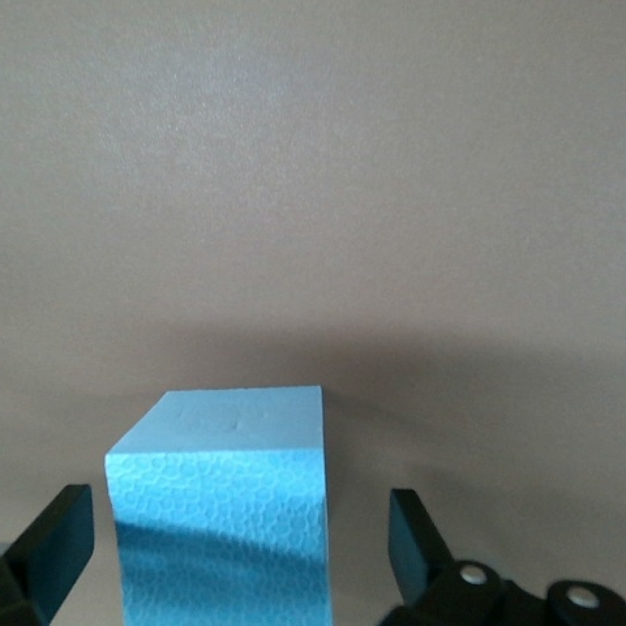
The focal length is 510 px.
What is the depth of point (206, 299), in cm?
18.7
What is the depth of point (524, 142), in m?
0.173
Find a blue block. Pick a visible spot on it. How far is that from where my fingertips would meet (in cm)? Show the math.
Where the fingertips would meet: at (245, 498), depth ≈ 16.4 cm
Blue block: at (215, 479), depth ≈ 12.9 cm
Ahead = object depth - fingertip depth = 12.9 - 16.4 = -3.5 cm
Right of the fingertips ≈ -0.5 cm
Down from the fingertips ≈ -1.8 cm
Total distance = √(ahead² + right² + down²) = √((-3.5)² + (-0.5)² + (-1.8)²) = 4.0 cm
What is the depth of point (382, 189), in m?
0.178
